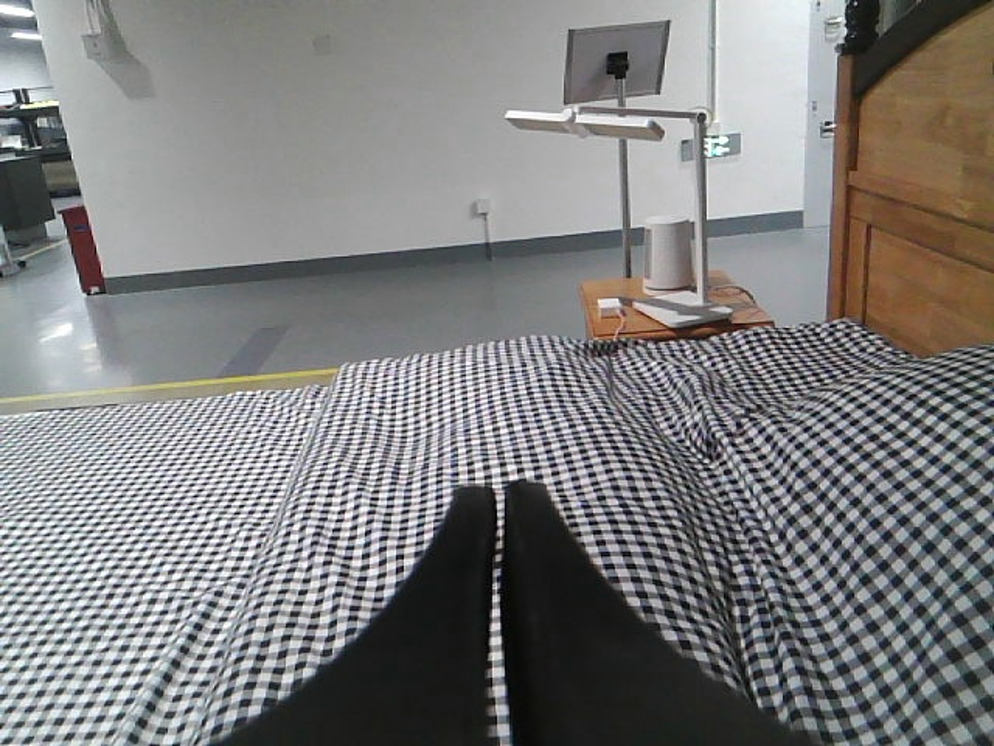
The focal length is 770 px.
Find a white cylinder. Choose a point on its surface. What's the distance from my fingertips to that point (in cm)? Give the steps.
Where the fingertips would meet: at (496, 540), depth ≈ 12.0 cm
White cylinder: at (668, 254), depth ≈ 191.5 cm
Ahead = object depth - fingertip depth = 191.5 - 12.0 = 179.5 cm
Right of the fingertips ≈ 43.1 cm
Down from the fingertips ≈ -26.5 cm
Straight-line distance = sqrt(ahead^2 + right^2 + down^2) = sqrt(179.5^2 + 43.1^2 + (-26.5)^2) = 186.5 cm
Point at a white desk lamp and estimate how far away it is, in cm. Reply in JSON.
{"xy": [622, 126], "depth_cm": 136.8}
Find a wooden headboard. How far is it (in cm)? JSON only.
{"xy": [917, 204], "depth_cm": 117.4}
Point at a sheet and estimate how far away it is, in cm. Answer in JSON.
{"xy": [653, 451], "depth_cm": 100.3}
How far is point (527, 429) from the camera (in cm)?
108.0
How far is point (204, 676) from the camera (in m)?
0.79
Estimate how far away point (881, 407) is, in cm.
86.0
